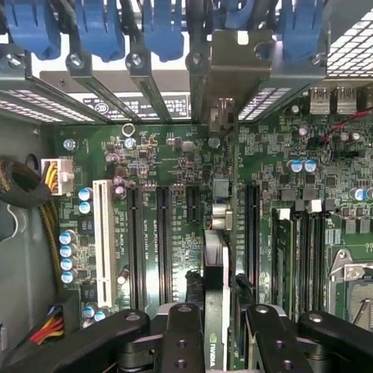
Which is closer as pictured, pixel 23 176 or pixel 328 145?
pixel 23 176

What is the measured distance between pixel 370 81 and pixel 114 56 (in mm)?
154

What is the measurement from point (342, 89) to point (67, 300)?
22.7cm

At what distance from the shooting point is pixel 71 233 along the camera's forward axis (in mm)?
216

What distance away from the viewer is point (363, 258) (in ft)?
0.704

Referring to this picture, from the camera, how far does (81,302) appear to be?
0.219 metres

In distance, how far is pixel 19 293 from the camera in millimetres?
184

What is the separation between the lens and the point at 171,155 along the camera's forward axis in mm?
215

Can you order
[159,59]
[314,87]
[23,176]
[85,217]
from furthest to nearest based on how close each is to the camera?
1. [85,217]
2. [314,87]
3. [23,176]
4. [159,59]

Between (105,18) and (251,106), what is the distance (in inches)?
3.37

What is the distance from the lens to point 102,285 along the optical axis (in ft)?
0.683

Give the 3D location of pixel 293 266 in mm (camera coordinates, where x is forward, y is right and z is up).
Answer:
(216, 78, -57)

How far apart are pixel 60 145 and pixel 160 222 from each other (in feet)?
0.288

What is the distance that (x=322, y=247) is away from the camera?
0.699 ft

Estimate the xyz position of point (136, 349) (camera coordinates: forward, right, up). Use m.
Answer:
(0.090, -0.015, -0.048)

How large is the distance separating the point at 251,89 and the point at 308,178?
0.368 ft

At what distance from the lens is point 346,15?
0.099 meters

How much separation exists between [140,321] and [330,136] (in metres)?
0.179

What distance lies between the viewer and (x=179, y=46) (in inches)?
3.83

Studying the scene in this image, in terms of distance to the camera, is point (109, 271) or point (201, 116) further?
point (109, 271)

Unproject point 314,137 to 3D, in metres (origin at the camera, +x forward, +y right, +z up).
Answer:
(0.198, 0.085, 0.033)

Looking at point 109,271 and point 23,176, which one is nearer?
point 23,176

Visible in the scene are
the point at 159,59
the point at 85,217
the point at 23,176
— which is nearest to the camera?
the point at 159,59
